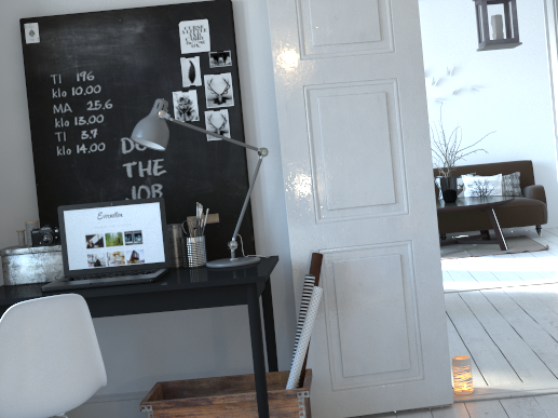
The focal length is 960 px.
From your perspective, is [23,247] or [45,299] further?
[23,247]

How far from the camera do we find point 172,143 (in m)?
4.30

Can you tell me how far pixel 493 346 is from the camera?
5415 mm

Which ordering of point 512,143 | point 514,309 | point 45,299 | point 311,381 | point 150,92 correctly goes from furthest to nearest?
point 512,143, point 514,309, point 150,92, point 311,381, point 45,299

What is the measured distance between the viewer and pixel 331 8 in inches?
163

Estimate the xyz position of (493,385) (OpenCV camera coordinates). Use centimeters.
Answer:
(103, 85, 459)

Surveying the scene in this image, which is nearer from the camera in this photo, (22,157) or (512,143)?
(22,157)

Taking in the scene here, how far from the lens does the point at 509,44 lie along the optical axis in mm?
5532

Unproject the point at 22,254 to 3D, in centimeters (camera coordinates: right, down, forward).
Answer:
(-107, 19, 406)

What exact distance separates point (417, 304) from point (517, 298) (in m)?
2.79

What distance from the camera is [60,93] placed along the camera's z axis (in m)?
4.33

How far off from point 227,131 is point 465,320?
265cm

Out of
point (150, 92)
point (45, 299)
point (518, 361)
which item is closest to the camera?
point (45, 299)

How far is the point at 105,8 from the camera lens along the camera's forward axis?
4.34 meters

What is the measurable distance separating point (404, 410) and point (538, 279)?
11.8 feet

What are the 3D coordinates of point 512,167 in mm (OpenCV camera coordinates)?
(2692, -473, 10913)

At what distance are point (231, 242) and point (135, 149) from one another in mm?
648

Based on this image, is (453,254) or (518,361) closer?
(518,361)

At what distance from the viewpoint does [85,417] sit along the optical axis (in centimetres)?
446

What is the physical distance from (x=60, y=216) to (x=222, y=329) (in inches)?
35.9

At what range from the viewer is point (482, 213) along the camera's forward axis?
10.2 meters

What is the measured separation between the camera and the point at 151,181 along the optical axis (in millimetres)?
4320

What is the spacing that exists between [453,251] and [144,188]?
608 centimetres
